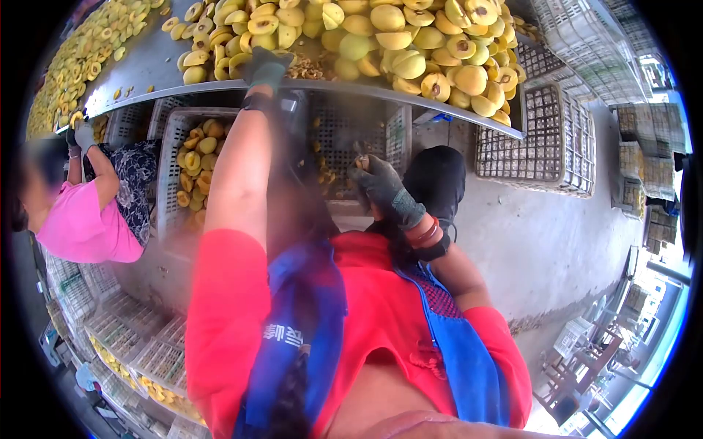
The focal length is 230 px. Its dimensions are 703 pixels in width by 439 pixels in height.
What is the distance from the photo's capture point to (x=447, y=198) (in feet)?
1.51

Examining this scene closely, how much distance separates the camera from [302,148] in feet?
2.65

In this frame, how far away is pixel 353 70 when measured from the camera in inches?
17.50

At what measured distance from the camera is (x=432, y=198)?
484 millimetres

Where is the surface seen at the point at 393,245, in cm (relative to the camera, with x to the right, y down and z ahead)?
(7.5, 6.8, 43.2)

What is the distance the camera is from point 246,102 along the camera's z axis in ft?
1.02

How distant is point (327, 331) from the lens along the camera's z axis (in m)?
0.19

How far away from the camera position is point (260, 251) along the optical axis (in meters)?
0.23

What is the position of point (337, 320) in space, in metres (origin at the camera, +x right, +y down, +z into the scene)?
(-0.017, 0.111, 0.209)

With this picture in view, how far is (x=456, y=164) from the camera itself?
45.0 cm

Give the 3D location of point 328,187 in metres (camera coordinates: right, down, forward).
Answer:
(-0.105, -0.092, 0.882)

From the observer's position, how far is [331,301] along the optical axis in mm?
224
